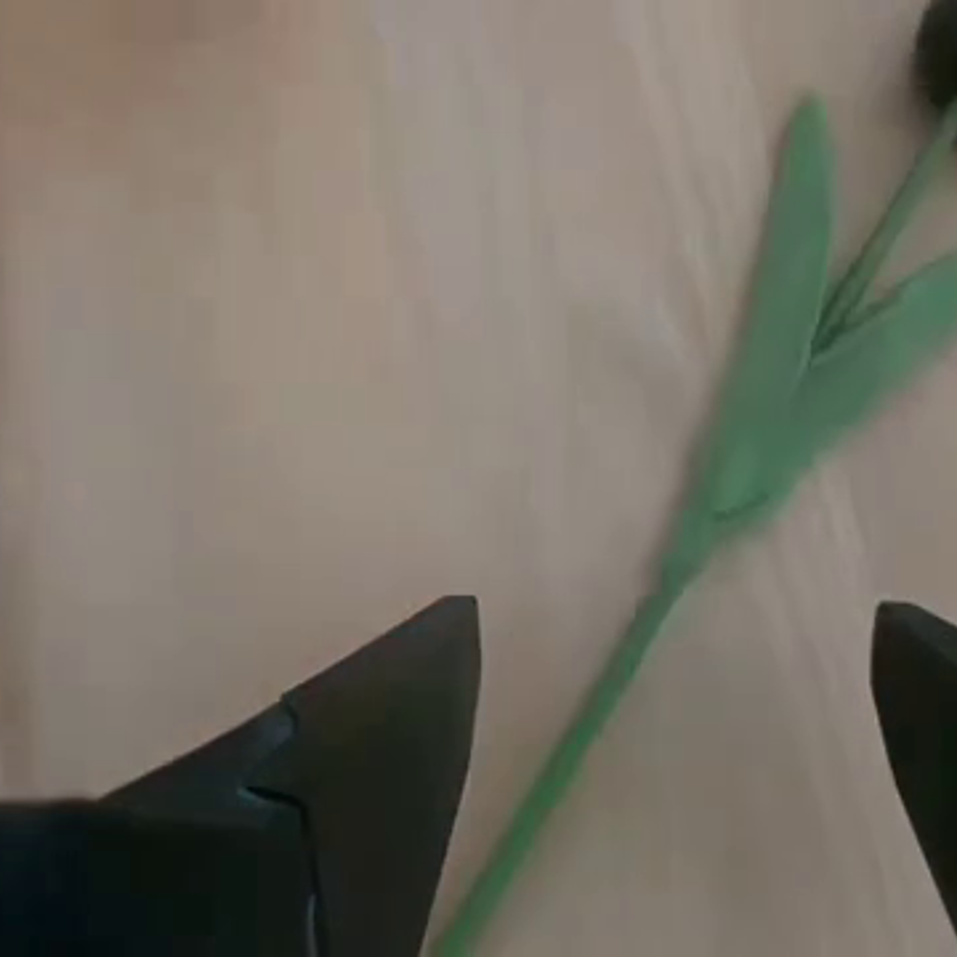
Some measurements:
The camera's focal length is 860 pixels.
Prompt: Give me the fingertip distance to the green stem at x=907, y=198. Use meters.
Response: ~0.107 m

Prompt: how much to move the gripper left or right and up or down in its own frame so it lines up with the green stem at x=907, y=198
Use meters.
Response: right: 0.049 m; up: 0.049 m

